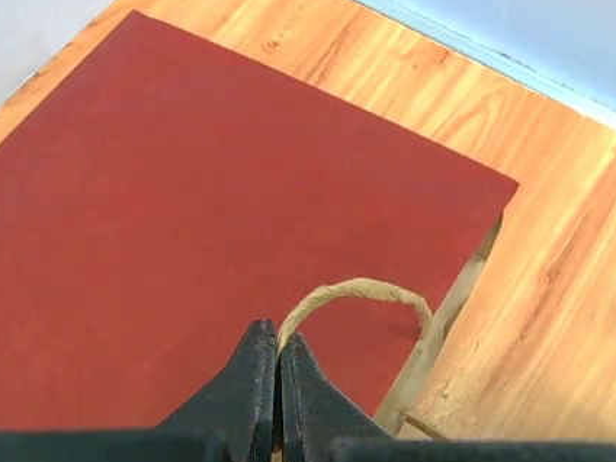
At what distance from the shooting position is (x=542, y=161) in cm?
46.3

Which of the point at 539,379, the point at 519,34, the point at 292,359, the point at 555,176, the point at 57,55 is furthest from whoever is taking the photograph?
the point at 519,34

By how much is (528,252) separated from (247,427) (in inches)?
15.29

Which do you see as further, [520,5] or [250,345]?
[520,5]

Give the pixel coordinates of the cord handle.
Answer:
[359, 289]

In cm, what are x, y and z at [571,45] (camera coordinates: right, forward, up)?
(23.6, 52.9, 16.5)

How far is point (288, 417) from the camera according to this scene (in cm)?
8.6

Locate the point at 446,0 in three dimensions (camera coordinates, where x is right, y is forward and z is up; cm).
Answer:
(13.3, 56.7, 22.1)

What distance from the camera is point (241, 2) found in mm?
531

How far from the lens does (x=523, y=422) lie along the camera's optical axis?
372mm

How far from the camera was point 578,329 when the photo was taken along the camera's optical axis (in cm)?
40.2

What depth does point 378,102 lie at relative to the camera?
484mm

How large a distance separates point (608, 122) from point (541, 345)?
24.8cm

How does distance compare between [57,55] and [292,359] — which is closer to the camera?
[292,359]

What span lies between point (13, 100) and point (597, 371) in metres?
0.500

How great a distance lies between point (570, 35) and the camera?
0.521 m

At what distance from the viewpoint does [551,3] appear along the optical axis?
51.0cm

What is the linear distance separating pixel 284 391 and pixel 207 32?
47.0cm
